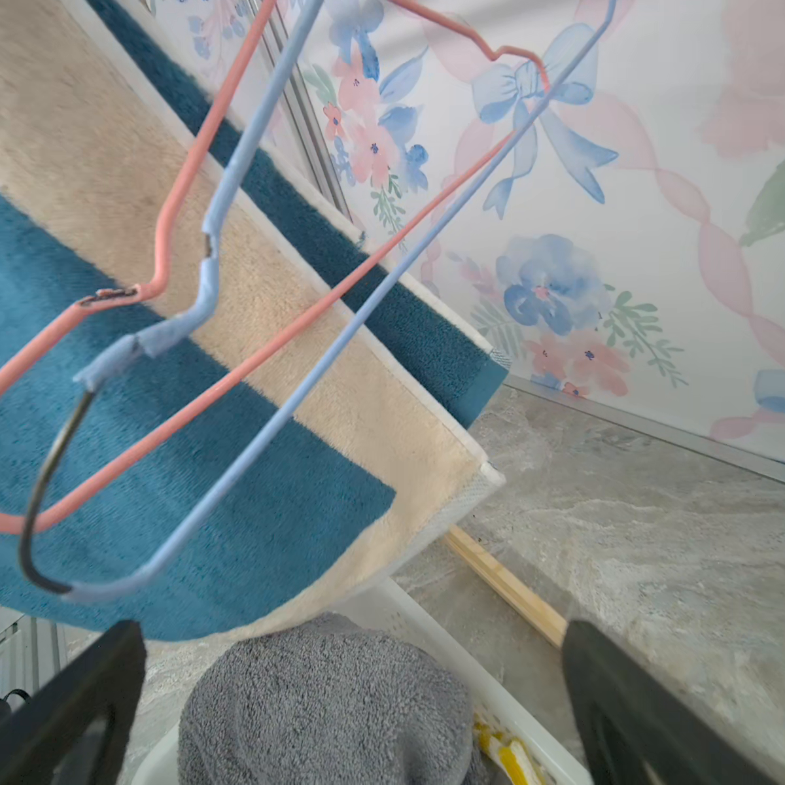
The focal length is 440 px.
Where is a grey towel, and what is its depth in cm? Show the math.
Position in the image: (323, 701)
Opposite edges: (189, 699), (469, 699)
Apparent size = 469 − 189 = 280 px
Actual size ≈ 18.8 cm
Distance = focal length × actual size / apparent size = 440 × 18.8 / 280 = 29.5 cm
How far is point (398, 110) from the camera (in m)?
0.595
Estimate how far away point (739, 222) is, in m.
0.384
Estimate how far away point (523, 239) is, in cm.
56.1
